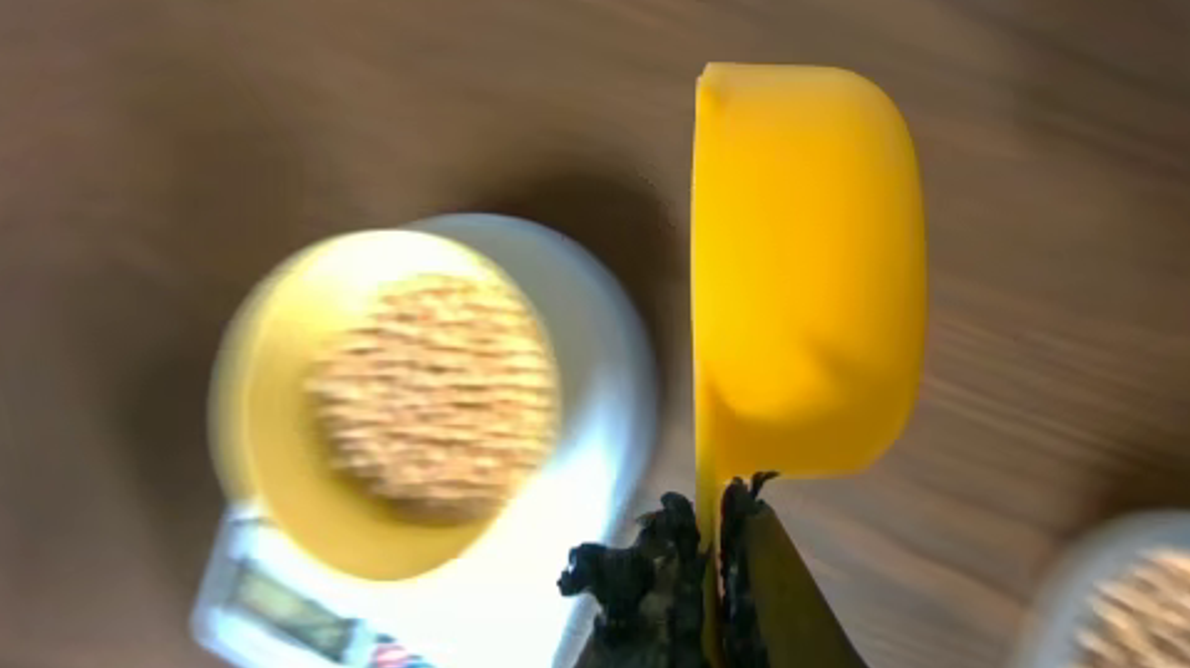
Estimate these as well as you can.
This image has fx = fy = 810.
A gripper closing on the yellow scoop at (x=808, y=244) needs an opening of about 3.1 centimetres.
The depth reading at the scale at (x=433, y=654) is 32.4 centimetres.
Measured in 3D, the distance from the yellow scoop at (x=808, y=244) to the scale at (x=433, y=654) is 29.5 centimetres.
